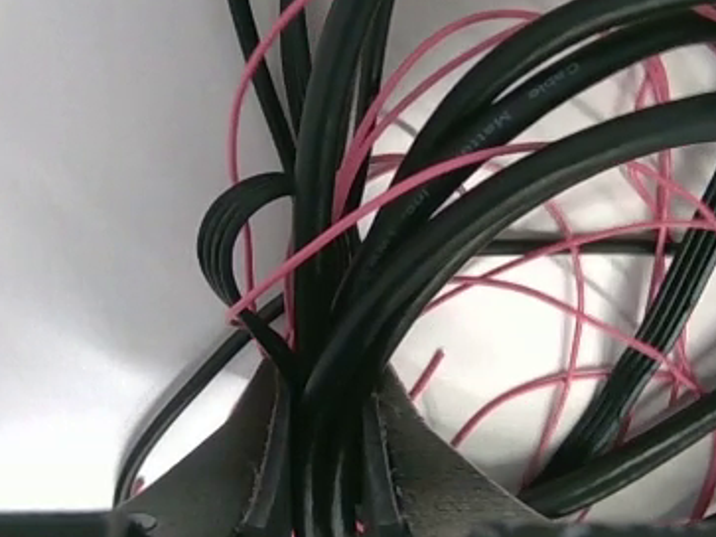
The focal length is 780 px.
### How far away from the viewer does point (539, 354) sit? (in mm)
The depth is 162 mm.

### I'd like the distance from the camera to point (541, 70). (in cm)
Its depth is about 12 cm.

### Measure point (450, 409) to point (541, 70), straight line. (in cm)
Roughly 8 cm.

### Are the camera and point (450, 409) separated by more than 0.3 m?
No.

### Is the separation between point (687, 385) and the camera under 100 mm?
No.

